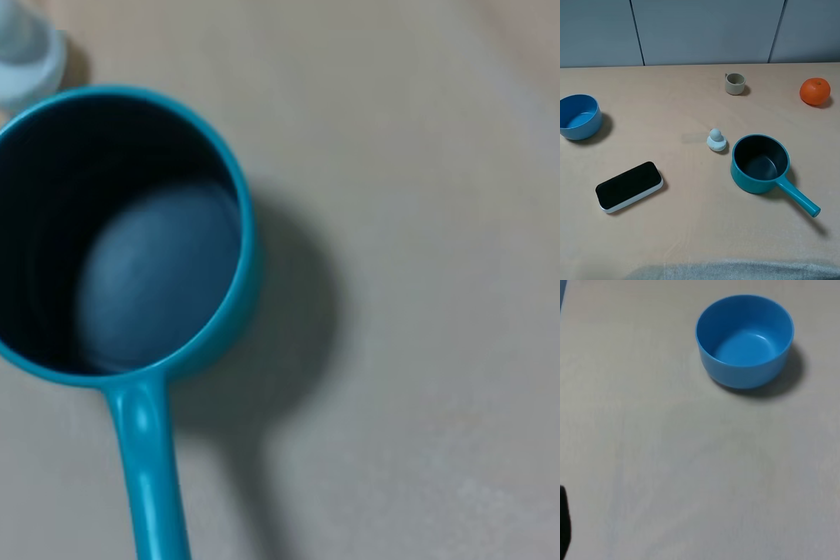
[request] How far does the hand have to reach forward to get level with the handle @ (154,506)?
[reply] 124 millimeters ahead.
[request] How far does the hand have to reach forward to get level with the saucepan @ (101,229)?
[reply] 251 millimeters ahead.
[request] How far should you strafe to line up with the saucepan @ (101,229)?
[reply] That's 54 millimeters to the left.
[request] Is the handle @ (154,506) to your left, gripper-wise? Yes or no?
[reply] Yes
